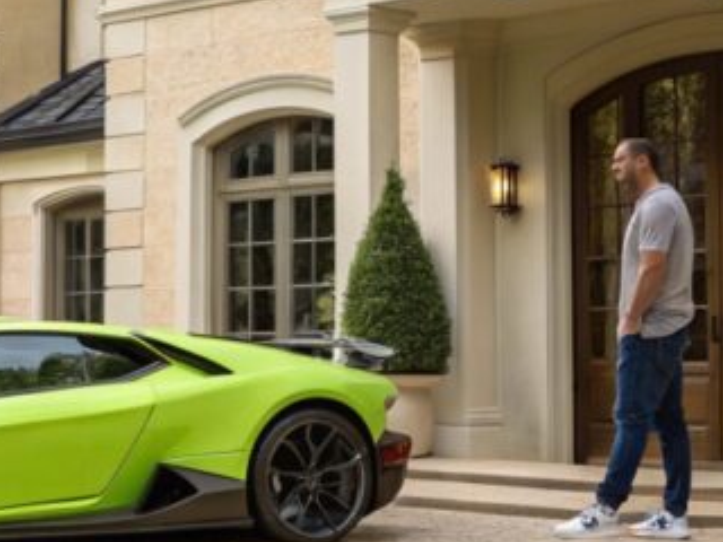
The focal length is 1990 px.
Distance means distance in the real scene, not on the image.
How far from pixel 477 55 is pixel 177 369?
19.3ft

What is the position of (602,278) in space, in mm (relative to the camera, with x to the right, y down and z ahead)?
(1750, 55, 14662)

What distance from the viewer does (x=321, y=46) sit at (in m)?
15.8

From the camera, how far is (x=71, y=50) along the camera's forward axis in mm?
21481

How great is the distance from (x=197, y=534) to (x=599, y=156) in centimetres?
553

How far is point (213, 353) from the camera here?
989cm

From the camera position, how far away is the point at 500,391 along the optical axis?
49.1 feet

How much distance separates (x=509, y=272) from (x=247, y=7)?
340 cm

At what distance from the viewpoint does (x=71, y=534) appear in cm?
934

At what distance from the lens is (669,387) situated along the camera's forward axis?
32.6 feet

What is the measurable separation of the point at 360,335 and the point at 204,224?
11.0 feet

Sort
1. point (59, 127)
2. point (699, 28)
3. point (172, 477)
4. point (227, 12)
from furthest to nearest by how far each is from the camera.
point (59, 127) > point (227, 12) > point (699, 28) > point (172, 477)

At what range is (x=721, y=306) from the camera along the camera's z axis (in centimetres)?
1382

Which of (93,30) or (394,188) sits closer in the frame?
(394,188)

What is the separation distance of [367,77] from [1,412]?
227 inches

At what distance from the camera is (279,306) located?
53.9 ft

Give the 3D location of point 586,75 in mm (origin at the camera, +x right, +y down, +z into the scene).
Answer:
(1624, -1418, 14500)

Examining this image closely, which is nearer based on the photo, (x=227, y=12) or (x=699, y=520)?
(x=699, y=520)

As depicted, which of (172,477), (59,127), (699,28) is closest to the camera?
(172,477)

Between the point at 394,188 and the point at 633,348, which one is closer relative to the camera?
the point at 633,348

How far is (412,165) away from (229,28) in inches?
93.2

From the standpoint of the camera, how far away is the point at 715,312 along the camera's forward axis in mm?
13851

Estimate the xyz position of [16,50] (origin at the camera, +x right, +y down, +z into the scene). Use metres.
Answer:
(-3.67, -2.35, 20.93)
